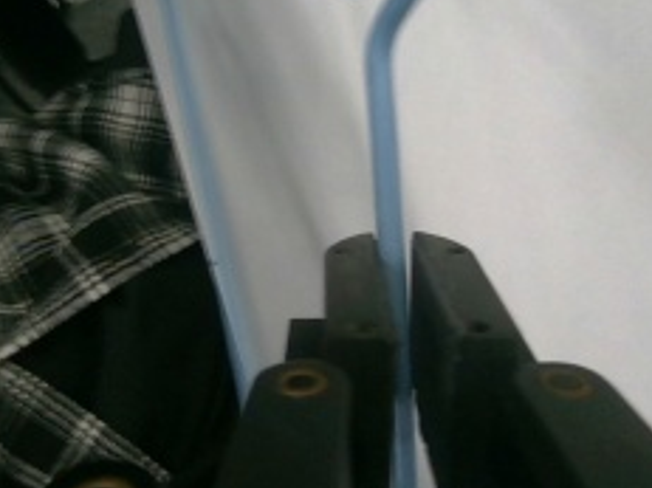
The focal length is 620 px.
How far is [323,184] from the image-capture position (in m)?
0.26

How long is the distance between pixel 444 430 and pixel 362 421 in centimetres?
1.1

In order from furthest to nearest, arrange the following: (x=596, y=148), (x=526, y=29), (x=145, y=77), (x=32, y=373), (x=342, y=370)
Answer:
(x=145, y=77)
(x=32, y=373)
(x=526, y=29)
(x=596, y=148)
(x=342, y=370)

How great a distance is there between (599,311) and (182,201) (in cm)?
23.7

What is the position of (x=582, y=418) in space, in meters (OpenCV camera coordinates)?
(0.026, 0.018, 0.062)

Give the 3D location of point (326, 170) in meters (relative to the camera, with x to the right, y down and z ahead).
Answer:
(0.000, -0.031, 0.262)

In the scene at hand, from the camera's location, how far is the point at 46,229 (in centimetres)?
33.4

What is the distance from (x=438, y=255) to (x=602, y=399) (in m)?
0.04

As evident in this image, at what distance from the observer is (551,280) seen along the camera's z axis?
0.22 m

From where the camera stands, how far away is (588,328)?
0.703 feet

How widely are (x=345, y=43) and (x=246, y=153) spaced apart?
2.60 inches

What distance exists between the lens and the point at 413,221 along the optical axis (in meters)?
0.24

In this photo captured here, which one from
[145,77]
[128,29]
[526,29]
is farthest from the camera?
[128,29]

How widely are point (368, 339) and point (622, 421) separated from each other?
0.03m

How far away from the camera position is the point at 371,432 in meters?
0.08

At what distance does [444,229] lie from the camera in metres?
0.24

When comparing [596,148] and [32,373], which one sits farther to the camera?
[32,373]

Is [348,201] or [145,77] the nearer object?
[348,201]

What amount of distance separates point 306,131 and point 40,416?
17.8 cm

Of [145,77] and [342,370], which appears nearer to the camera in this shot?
[342,370]

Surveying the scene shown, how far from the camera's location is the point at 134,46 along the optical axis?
1.351ft

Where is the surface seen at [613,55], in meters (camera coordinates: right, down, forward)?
(0.112, -0.073, 0.237)

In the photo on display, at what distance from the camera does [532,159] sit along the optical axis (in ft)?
0.78
